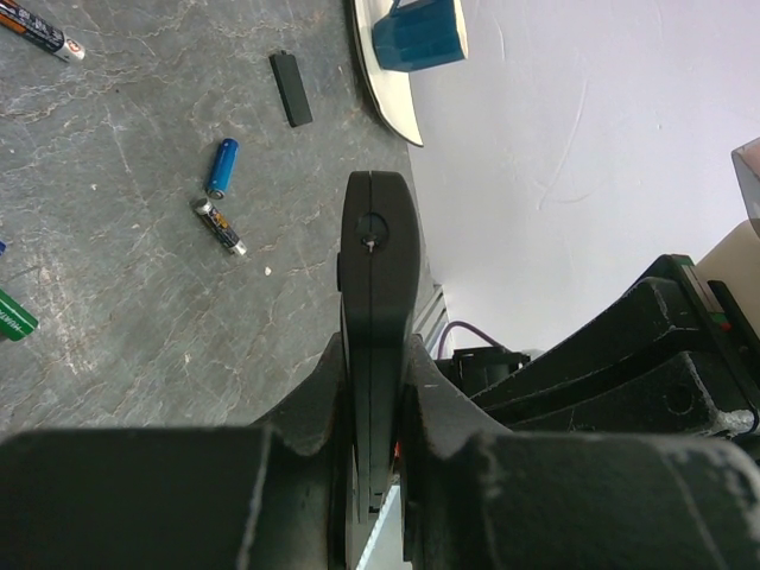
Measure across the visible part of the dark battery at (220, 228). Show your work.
Actual size ≈ 4.3 cm
Edges: (199, 201), (242, 254)
Size in the image = √((242 - 199)² + (254 - 201)²) = 68 px
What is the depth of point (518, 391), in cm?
17.2
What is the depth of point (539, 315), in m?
0.797
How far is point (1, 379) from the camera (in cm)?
16.5
